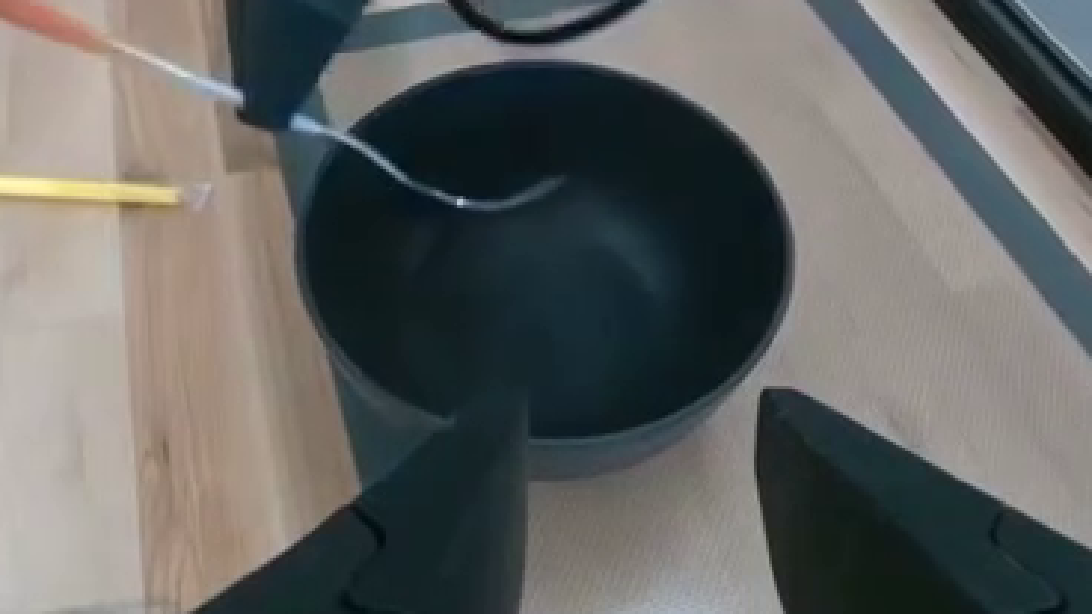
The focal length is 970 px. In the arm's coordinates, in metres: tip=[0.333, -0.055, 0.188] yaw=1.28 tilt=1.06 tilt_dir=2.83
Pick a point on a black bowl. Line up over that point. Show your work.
Black bowl: pixel (594, 298)
Where the gripper would land: below the picture
Gap right in the picture ~ 0.011 m
Gap up in the picture ~ 0.158 m
Picture right, in the arm's axes = (cos(yaw), sin(yaw)) = (cos(1.28), sin(1.28)) = (0.287, 0.958)
Picture up, in the arm's axes = (-sin(yaw), cos(yaw)) = (-0.958, 0.287)
Move = gap right * picture right + gap up * picture up = 0.011 * (0.287, 0.958) + 0.158 * (-0.958, 0.287) = (-0.148, 0.056) m
Goal = tip + move = (0.333, -0.055) + (-0.148, 0.056) = (0.185, 0.001) m
Distance to move = sqrt((-0.148)**2 + 0.056**2) = 0.158 m
Lined up to begin with (within 0.02 m)? 0.158 >= 0.02, so no
